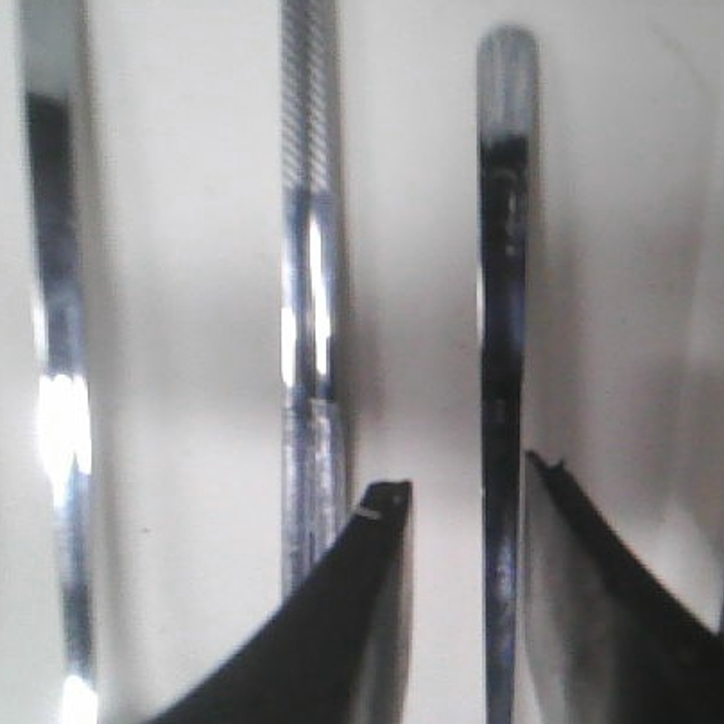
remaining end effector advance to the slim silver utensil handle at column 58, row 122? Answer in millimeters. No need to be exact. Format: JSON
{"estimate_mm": 49}
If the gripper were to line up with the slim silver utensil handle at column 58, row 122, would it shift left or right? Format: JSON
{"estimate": "left"}
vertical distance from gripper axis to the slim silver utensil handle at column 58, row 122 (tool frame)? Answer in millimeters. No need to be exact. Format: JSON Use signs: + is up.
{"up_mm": 47}
